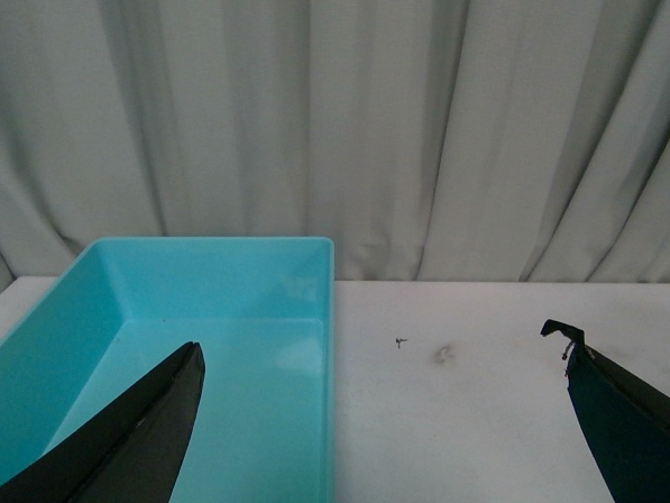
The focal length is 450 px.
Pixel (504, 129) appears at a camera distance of 17.0 in.
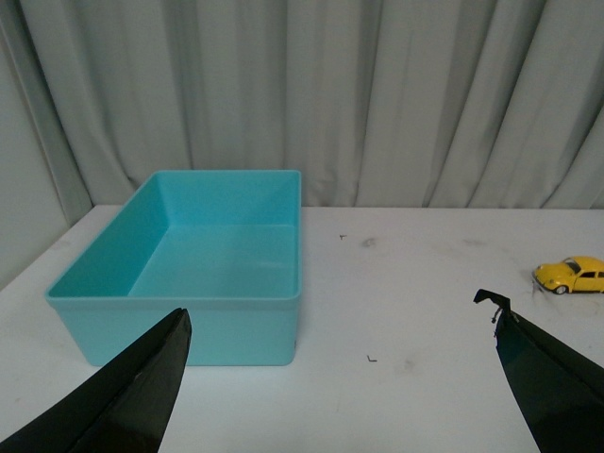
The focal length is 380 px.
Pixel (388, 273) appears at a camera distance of 21.2 in.
